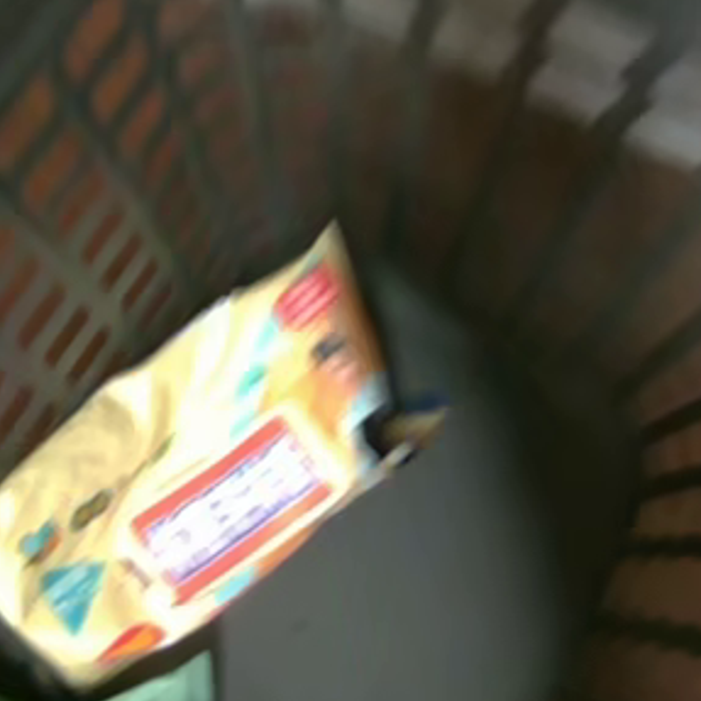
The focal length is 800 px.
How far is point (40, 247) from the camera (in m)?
0.25
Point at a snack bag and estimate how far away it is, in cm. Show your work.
Position in the image: (211, 453)
Edge pixels: (11, 624), (370, 325)
Span in the image = √((370 − 11)² + (624 − 325)²) = 467 px
Real span ≈ 19.3 cm
Depth = focal length × real span ÷ span in the image = 800 × 19.3 ÷ 467 = 33.1 cm
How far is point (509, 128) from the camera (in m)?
0.29
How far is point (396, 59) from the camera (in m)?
0.29
